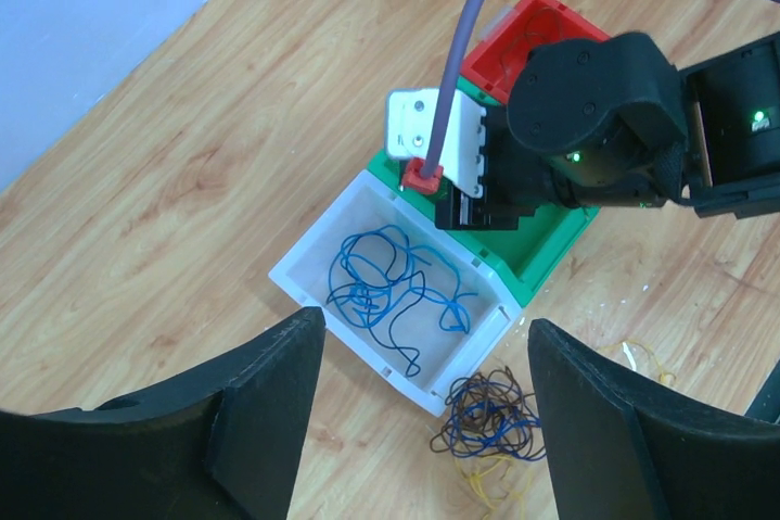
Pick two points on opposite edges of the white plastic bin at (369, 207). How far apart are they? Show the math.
Physical size ~ 18.3 cm
Opposite edges: (316, 222), (481, 361)
Size in the image = sqrt((481 - 316)**2 + (361 - 222)**2) = 216 px
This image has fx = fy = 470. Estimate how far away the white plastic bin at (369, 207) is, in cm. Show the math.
Depth = focal length * physical size / size in the image = 470 * 18.3 / 216 = 39.8 cm
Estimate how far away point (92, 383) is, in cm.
43.3
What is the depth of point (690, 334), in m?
0.444
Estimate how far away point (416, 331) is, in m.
0.440
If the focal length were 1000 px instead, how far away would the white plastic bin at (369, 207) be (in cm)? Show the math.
Depth = focal length * physical size / size in the image = 1000 * 18.3 / 216 = 84.7 cm
